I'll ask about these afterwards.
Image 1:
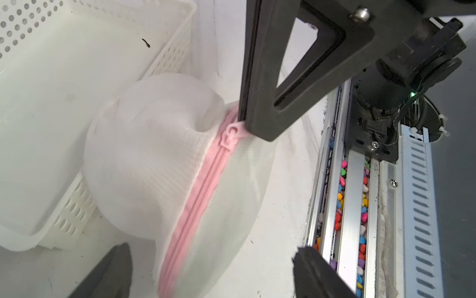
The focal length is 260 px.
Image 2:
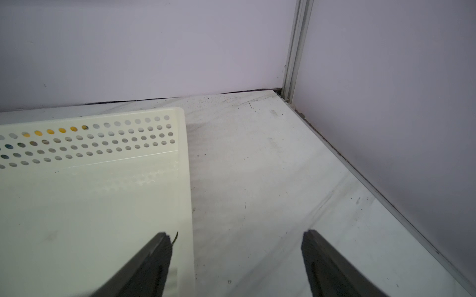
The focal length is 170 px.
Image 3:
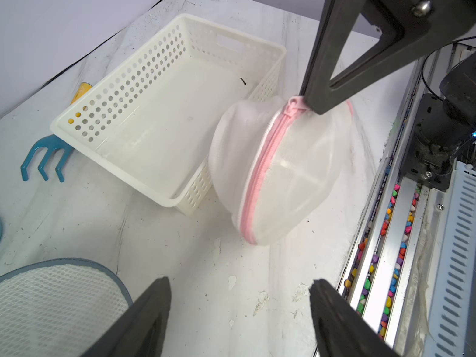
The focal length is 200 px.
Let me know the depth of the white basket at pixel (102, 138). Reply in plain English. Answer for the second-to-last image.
The camera depth at the white basket at pixel (102, 138) is 0.271 m.
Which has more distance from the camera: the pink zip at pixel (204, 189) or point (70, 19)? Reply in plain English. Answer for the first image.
Of point (70, 19) and the pink zip at pixel (204, 189), the more remote from the camera is point (70, 19).
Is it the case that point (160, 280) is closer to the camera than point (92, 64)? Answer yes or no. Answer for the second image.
yes
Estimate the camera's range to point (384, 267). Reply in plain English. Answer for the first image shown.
The camera sees point (384, 267) at a depth of 0.330 m.
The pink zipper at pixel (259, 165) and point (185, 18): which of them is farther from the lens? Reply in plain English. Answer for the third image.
Comparing the pink zipper at pixel (259, 165) with point (185, 18), the object at greater depth is point (185, 18).
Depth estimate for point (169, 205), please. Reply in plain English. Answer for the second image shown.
Looking through the camera, point (169, 205) is about 0.232 m away.
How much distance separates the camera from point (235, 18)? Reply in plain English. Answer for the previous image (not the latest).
The camera depth at point (235, 18) is 0.422 m.
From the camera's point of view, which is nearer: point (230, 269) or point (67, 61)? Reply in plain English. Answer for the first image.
In the comparison between point (230, 269) and point (67, 61), the closer to the camera is point (230, 269).
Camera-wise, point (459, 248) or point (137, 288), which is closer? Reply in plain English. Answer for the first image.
Of point (459, 248) and point (137, 288), the lower depth value goes to point (137, 288).
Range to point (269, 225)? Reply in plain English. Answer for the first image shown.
The distance from the camera to point (269, 225) is 0.327 m.
